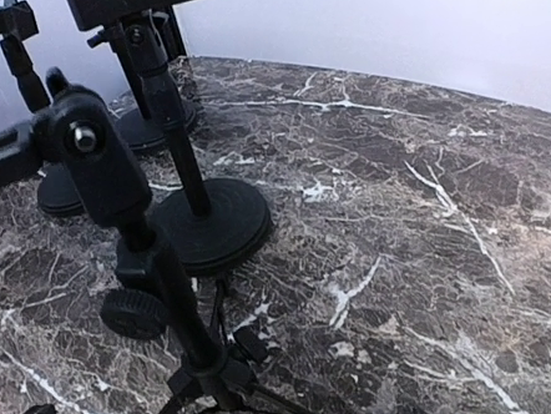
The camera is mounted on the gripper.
Query: Depth reading at point (138, 13)? (Unit: centimeters) Return JSON.
Result: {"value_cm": 24}
Query: Estimate the real-world distance between point (55, 390) and point (418, 331). (Unit: centimeters) Return JSON.
Result: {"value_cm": 26}
Query: Give me the depth of point (418, 326). (Unit: centimeters) Return JSON.
Result: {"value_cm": 27}
Query: Estimate how far from the lens point (491, 100) is. (Unit: centimeters) Return JSON.
Result: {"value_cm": 46}
